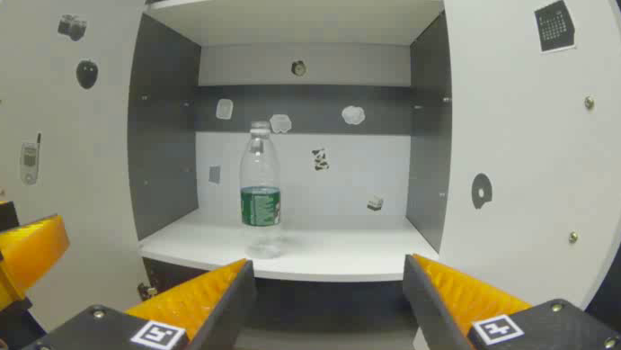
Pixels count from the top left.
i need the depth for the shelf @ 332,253 Roughly 0.452 metres.
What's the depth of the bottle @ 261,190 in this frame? Maybe 0.438 metres.
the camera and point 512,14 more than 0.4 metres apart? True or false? false
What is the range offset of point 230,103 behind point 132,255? Depth difference is 0.252 metres.
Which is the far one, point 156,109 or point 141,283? It's point 156,109.
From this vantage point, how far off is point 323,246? 0.479 metres or so.
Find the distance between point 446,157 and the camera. Its depth is about 0.427 metres.
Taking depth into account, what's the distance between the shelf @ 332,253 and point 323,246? Estimated: 0.030 metres.
